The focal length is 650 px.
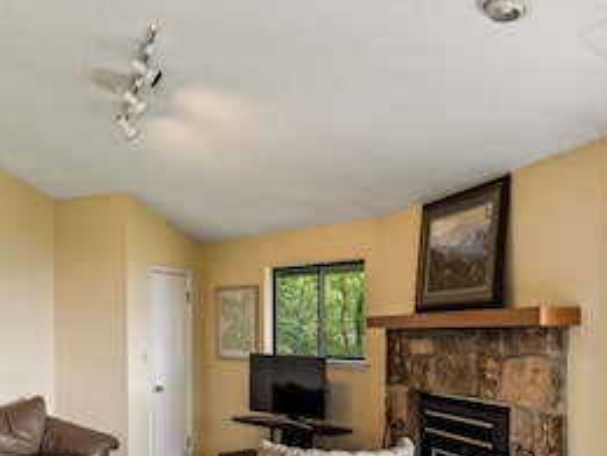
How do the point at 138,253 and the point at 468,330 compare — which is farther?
the point at 138,253

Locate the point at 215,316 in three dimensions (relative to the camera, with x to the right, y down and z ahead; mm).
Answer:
(-885, 908, 6367)

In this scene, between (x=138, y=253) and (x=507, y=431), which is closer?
(x=507, y=431)

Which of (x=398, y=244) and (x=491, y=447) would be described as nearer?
(x=491, y=447)

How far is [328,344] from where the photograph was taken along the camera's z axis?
217 inches

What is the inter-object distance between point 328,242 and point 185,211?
1275 millimetres

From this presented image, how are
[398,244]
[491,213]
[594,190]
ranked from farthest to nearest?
[398,244], [491,213], [594,190]

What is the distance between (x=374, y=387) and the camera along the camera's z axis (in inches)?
197

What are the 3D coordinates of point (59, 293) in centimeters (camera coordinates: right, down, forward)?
(-221, 61, 571)

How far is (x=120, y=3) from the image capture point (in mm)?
2838

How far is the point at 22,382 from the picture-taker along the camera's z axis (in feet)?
17.3

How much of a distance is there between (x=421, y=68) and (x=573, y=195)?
1.04 meters

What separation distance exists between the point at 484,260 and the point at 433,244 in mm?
561

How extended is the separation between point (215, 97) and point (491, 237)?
1.72 metres

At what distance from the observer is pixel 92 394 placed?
5399mm

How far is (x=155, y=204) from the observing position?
5666 mm

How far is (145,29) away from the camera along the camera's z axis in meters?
3.01

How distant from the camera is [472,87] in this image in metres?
2.94

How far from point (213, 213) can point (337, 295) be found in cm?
127

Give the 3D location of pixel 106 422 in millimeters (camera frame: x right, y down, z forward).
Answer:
(-1703, 1673, 5294)

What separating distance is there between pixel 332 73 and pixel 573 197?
4.30ft

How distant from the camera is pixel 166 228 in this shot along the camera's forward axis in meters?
6.00

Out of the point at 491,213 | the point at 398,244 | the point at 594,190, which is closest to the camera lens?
the point at 594,190
